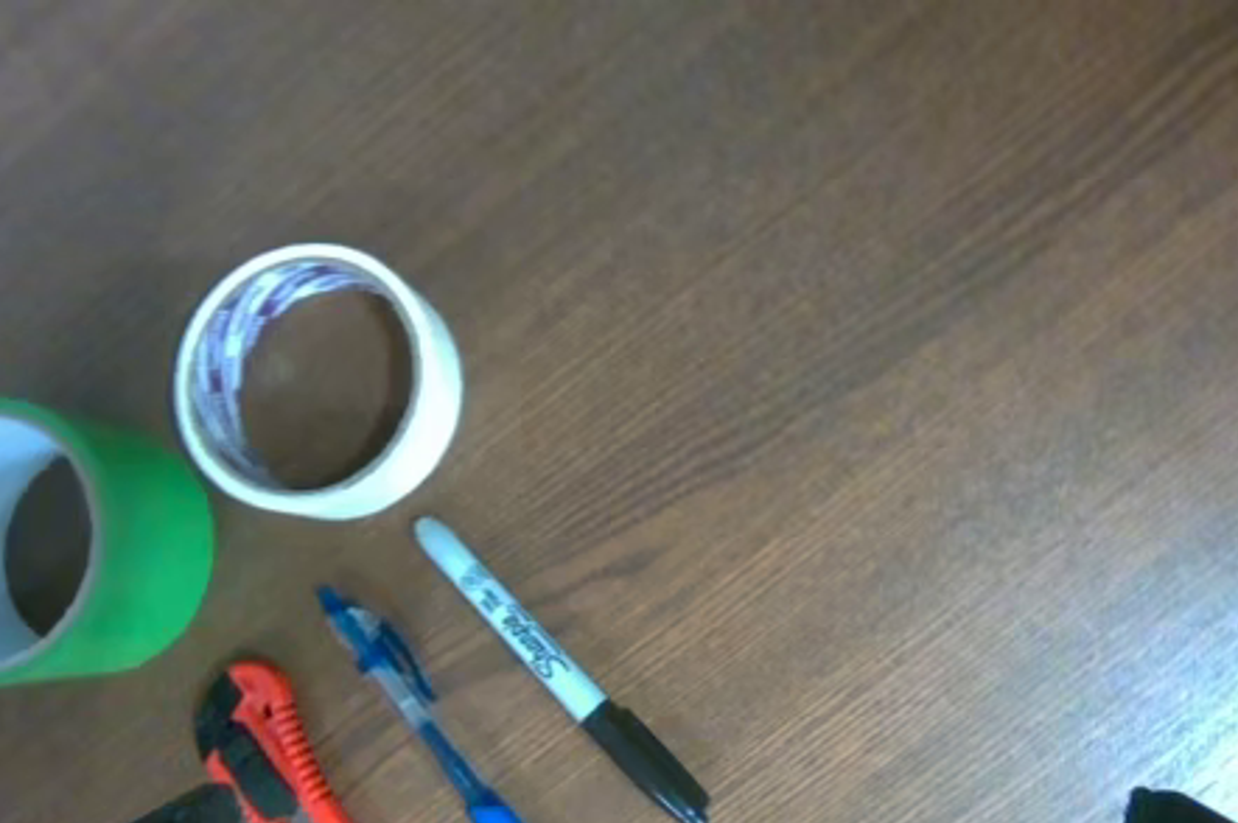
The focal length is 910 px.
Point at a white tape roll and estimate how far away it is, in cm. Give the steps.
Position in the image: (298, 270)
Opposite edges: (186, 338), (452, 427)
Apparent size = √((452 − 186)² + (427 − 338)²) = 280 px
Real size ≈ 9.4 cm
Depth = focal length × real size ÷ apparent size = 910 × 9.4 ÷ 280 = 30.6 cm
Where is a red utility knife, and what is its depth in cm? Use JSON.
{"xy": [256, 751], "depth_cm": 30.0}
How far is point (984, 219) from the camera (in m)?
0.30
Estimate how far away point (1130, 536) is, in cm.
28.9
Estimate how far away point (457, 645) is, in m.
0.31
